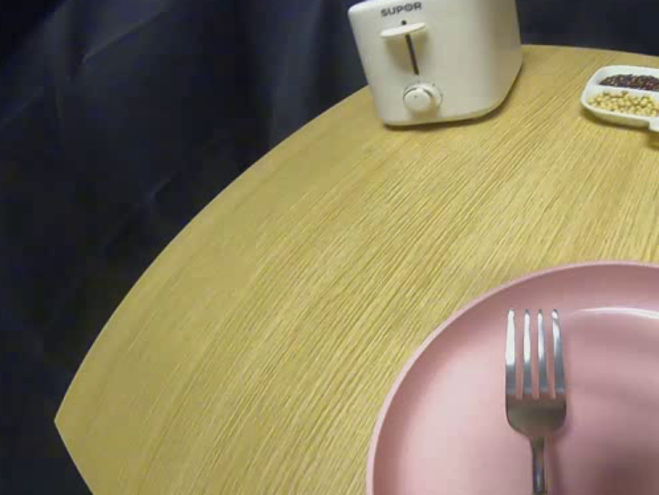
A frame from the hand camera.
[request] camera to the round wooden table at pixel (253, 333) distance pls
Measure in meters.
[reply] It's roughly 0.281 m from the lens.
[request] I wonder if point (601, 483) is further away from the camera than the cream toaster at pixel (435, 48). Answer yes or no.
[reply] no
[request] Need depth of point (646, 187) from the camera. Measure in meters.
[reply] Maybe 0.238 m.
